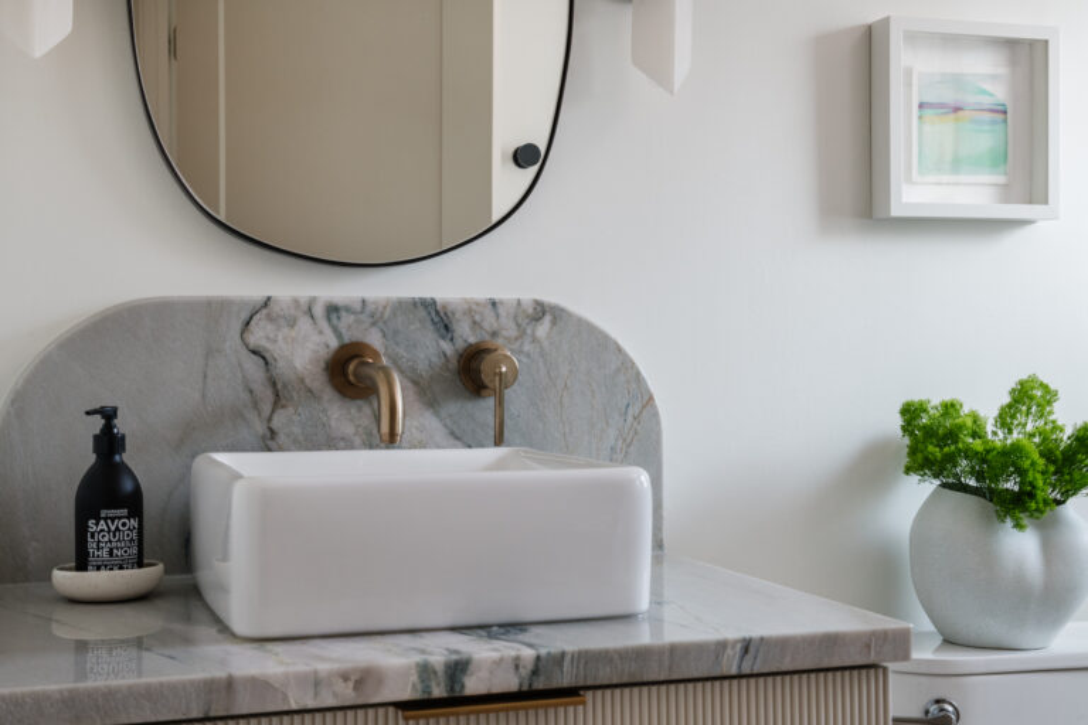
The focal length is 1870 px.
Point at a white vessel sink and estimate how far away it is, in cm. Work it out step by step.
Pixel: (417, 538)
Opposite edges: (191, 543), (646, 538)
Apparent size = √((646 − 191)² + (543 − 538)²) = 455 px
Actual size ≈ 44.3 cm
Depth = focal length × actual size / apparent size = 1870 × 44.3 / 455 = 182.1 cm
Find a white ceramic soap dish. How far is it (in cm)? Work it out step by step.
Pixel: (106, 582)
Opposite edges: (53, 585), (162, 578)
Apparent size = √((162 − 53)² + (585 − 578)²) = 109 px
Actual size ≈ 11.4 cm
Depth = focal length × actual size / apparent size = 1870 × 11.4 / 109 = 195.6 cm
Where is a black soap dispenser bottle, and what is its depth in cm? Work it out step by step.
Pixel: (108, 506)
Opposite edges: (106, 571), (109, 405)
Apparent size = √((109 − 106)² + (571 − 405)²) = 166 px
Actual size ≈ 17.5 cm
Depth = focal length × actual size / apparent size = 1870 × 17.5 / 166 = 197.1 cm
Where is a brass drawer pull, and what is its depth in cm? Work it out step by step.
Pixel: (492, 705)
Opposite edges: (401, 712), (584, 698)
Apparent size = √((584 − 401)² + (712 − 698)²) = 184 px
Actual size ≈ 16.8 cm
Depth = focal length × actual size / apparent size = 1870 × 16.8 / 184 = 170.7 cm
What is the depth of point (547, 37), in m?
2.280
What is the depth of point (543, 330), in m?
2.269
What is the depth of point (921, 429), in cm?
238.9
